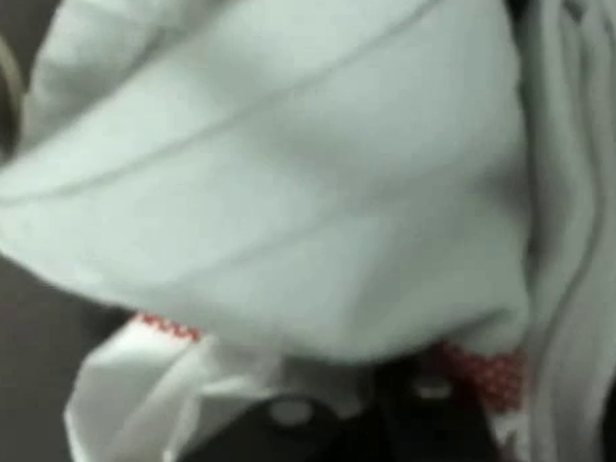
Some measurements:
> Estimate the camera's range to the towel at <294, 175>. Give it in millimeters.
Looks like 137mm.
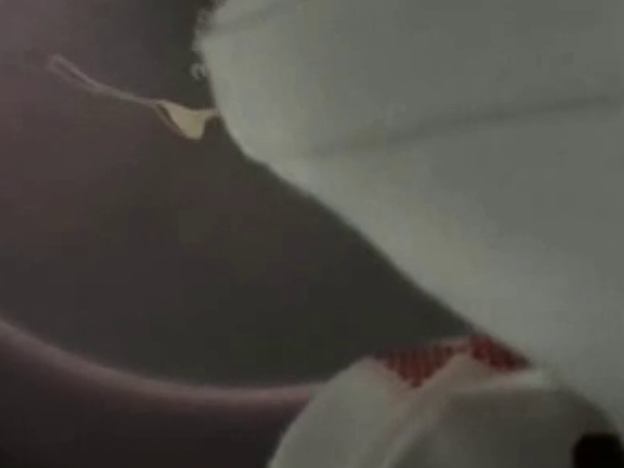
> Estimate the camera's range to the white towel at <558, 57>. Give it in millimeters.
Looks like 144mm.
